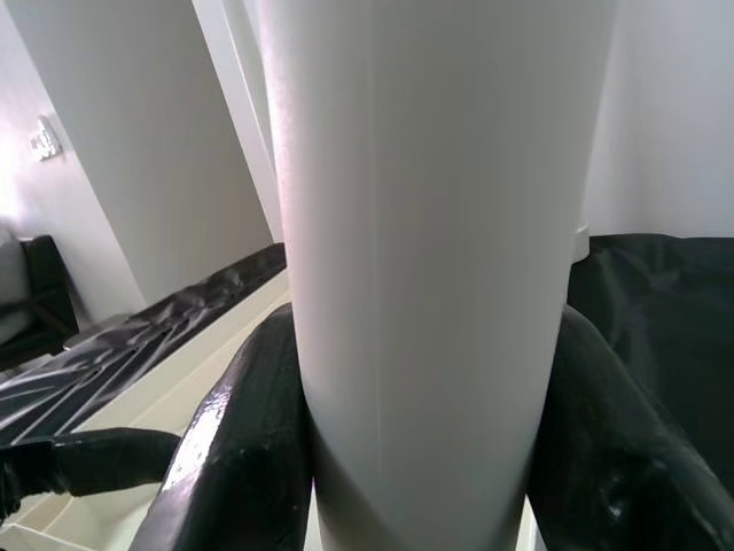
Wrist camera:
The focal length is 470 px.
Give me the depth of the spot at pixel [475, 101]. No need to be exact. 5 cm
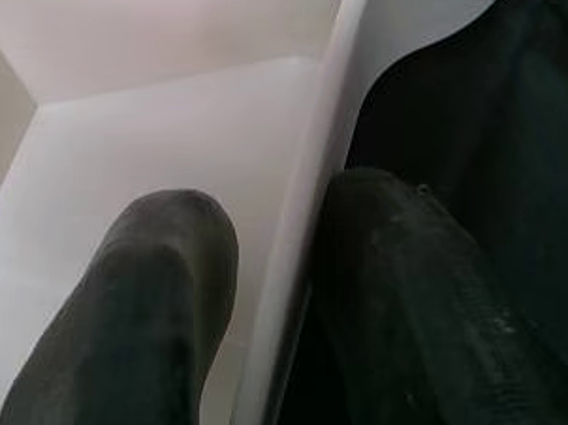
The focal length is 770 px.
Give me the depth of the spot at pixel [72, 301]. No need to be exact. 7 cm
